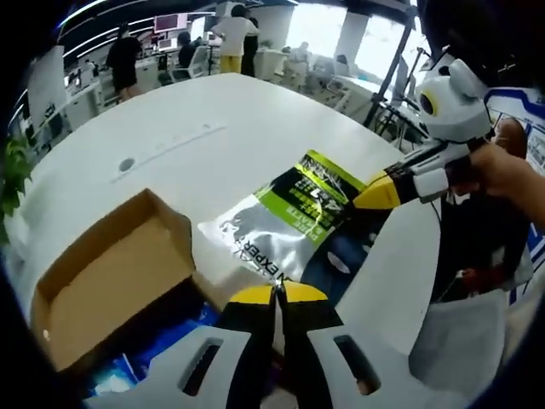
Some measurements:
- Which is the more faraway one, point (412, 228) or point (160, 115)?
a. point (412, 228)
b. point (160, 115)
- b. point (160, 115)
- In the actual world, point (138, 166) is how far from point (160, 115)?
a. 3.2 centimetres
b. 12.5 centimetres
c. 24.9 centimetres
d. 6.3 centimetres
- c. 24.9 centimetres
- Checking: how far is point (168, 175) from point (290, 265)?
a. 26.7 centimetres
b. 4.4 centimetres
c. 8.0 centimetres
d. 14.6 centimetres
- a. 26.7 centimetres
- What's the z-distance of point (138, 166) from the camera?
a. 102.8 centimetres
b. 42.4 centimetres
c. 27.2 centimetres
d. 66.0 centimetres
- c. 27.2 centimetres
